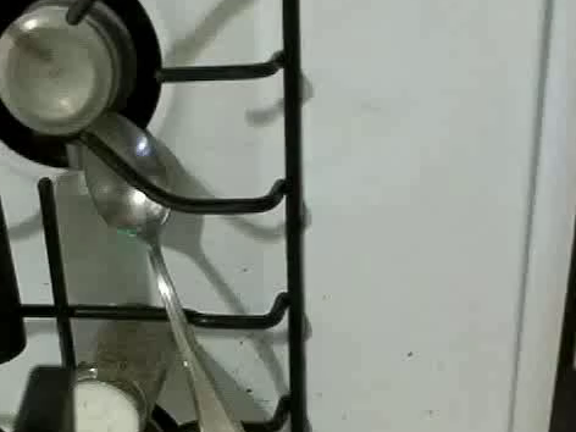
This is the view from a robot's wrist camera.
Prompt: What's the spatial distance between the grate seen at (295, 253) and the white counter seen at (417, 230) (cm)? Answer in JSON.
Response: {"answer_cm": 5.7}

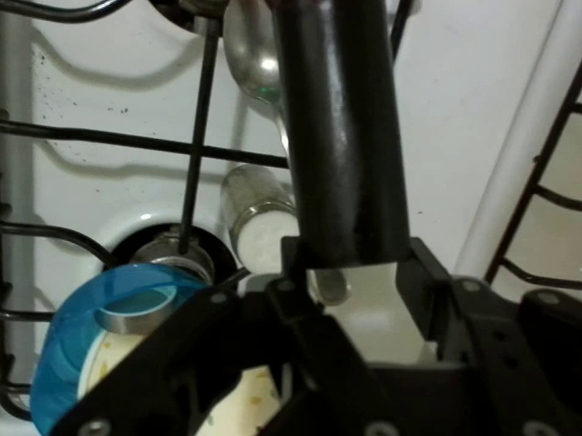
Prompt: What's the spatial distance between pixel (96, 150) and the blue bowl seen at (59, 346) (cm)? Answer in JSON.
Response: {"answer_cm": 12.6}

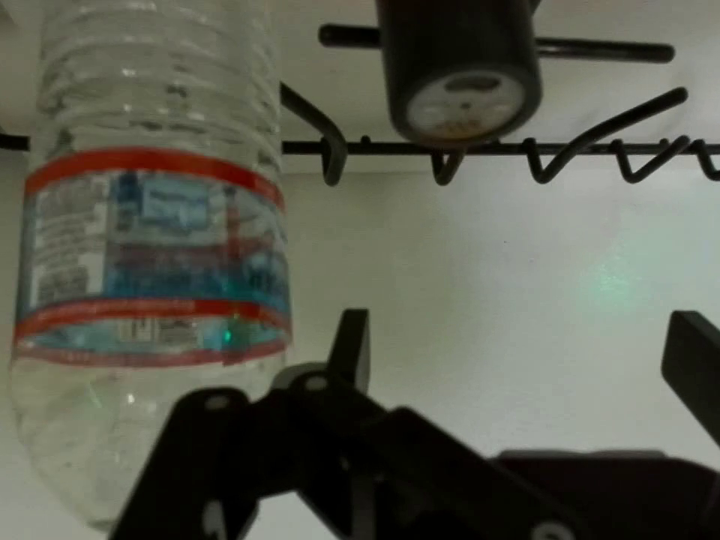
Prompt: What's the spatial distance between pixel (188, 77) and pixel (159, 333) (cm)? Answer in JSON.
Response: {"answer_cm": 6.4}

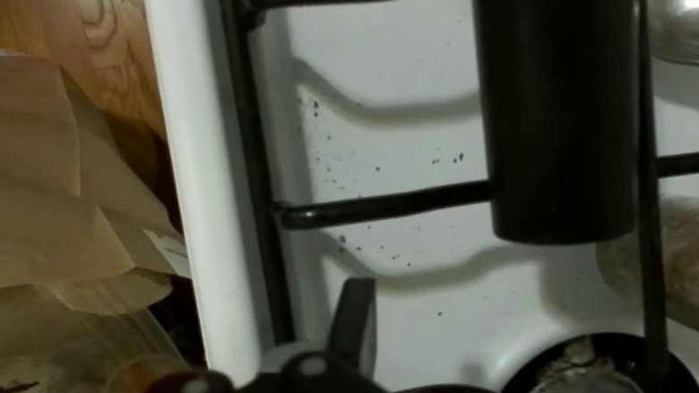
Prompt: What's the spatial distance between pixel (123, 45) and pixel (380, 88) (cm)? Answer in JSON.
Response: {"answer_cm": 95.5}

